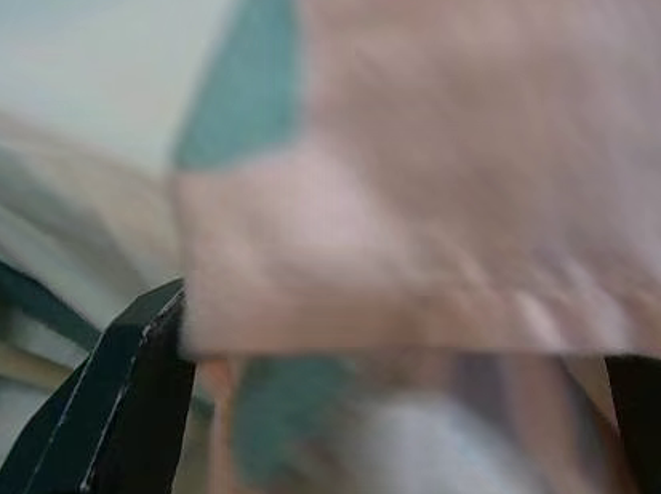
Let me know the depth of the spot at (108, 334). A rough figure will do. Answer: Approximately 8 cm.
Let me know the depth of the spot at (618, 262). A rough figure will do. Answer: Approximately 7 cm.
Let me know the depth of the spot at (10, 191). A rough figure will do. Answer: Approximately 40 cm.
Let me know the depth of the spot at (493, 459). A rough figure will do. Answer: Approximately 9 cm.
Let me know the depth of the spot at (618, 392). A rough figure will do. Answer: Approximately 8 cm.
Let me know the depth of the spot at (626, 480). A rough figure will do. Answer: Approximately 9 cm.
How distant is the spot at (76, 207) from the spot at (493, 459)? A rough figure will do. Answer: ~32 cm
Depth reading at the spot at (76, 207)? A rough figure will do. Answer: 37 cm or so.
